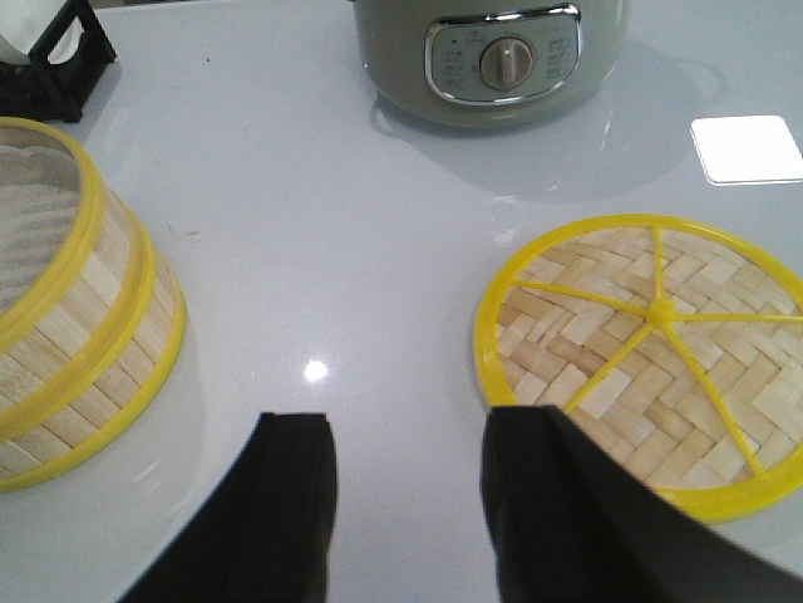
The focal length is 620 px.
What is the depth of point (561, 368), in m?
0.378
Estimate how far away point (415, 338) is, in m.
0.436
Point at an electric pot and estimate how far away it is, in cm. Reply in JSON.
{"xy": [496, 57], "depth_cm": 47.1}
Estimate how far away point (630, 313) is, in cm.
38.6
